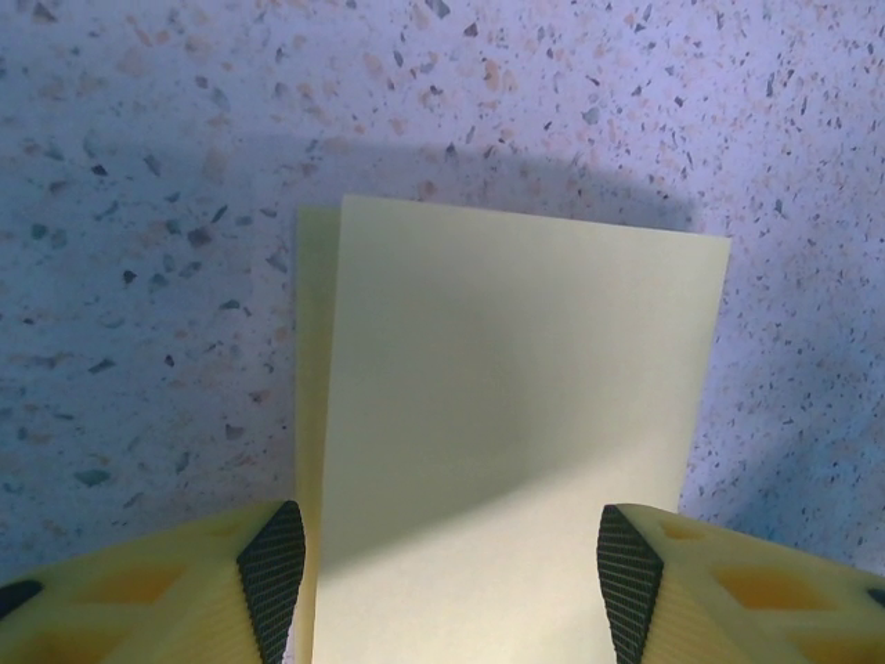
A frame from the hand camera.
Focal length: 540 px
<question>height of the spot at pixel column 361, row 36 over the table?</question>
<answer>0 millimetres.</answer>
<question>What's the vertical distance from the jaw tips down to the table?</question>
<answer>19 millimetres.</answer>
